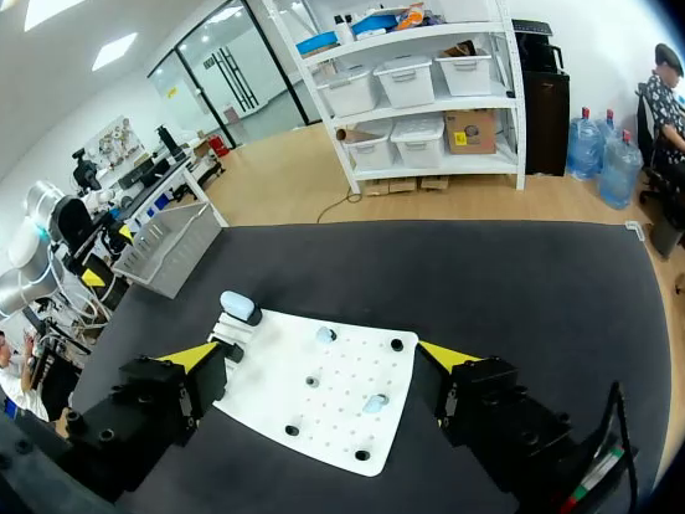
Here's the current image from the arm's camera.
Checking: how far is point (403, 162) from my camera right now (inches)? Leave out the unit.
61.9

In this picture, how far from the camera is point (370, 323) (inches)? Leave out the unit.
12.0

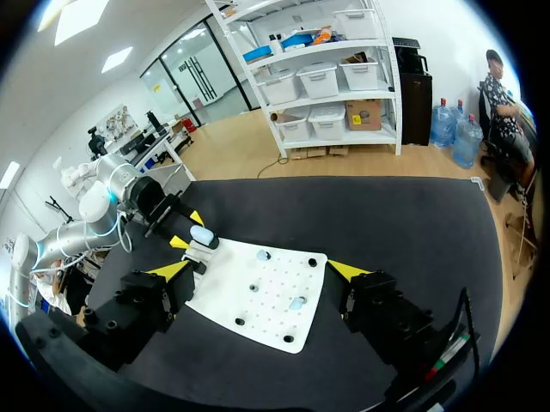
Checking: how far is point (363, 216) from my camera right now (inches)? Leave out the unit.
11.2

In this picture, how far from the camera is point (358, 162) (inches)? Leave out the unit.
54.6

